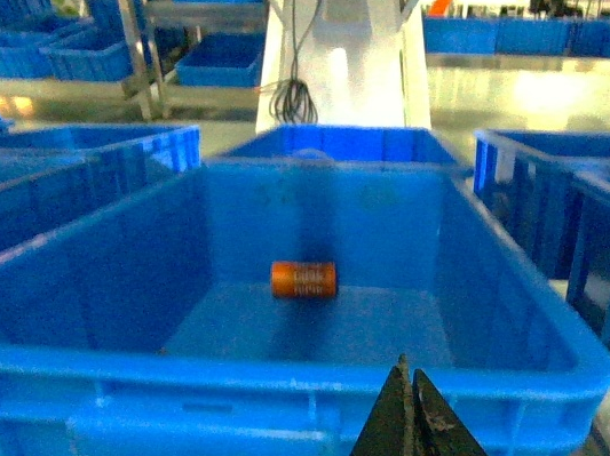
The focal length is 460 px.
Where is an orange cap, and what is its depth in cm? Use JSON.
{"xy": [294, 279], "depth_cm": 55.5}
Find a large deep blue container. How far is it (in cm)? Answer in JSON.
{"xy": [159, 399], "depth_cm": 17.9}
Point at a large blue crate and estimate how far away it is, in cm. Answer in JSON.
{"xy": [523, 169], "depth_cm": 68.3}
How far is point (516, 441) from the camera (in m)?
0.181
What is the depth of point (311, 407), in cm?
17.3
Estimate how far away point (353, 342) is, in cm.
49.8
